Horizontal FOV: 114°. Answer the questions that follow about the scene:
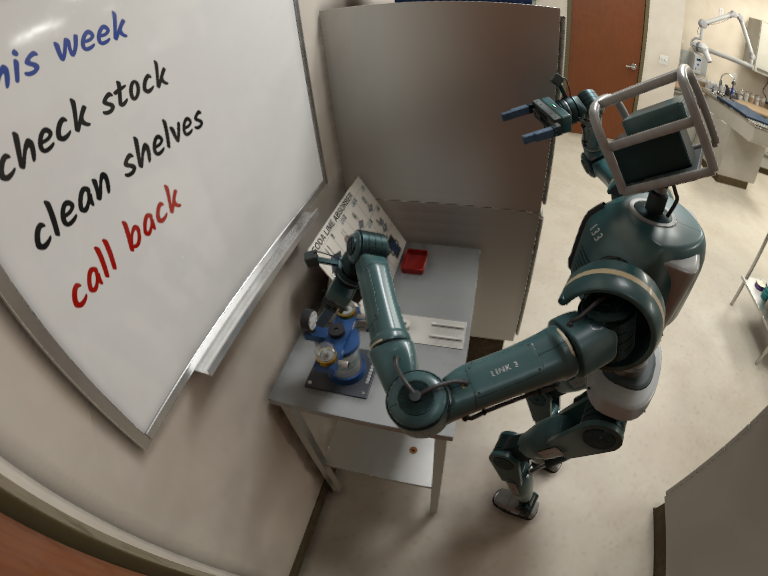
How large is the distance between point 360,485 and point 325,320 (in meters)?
1.057

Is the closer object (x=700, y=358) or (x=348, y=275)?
(x=348, y=275)

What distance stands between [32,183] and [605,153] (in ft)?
2.579

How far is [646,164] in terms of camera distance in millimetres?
506

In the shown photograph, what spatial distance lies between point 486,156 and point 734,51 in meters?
5.818

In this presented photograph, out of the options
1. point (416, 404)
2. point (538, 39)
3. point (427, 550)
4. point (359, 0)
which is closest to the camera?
point (416, 404)

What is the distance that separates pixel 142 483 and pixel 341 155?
3.625ft

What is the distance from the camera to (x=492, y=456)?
1084 millimetres

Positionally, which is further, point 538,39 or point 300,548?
point 300,548

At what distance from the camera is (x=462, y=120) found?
41.67 inches

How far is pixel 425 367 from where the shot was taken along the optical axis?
3.229ft

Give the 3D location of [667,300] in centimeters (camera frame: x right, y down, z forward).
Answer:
(48.7, 2.1, 53.8)

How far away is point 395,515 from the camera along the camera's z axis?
54.71 inches

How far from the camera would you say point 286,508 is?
110.7 cm

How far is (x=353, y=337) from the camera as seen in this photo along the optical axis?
908 mm

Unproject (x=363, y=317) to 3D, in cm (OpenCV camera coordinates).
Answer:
(-5.0, 7.2, 93.6)

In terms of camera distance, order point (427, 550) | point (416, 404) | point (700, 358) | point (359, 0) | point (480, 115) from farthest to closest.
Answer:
1. point (700, 358)
2. point (427, 550)
3. point (359, 0)
4. point (480, 115)
5. point (416, 404)

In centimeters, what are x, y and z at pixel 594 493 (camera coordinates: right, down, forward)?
(90.9, 88.7, 132.9)

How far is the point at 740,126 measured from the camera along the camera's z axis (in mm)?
2652

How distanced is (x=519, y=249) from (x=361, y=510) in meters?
1.210

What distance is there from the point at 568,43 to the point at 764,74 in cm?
315.9

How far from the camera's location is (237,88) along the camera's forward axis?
0.662 metres

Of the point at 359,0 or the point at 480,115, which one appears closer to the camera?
the point at 480,115
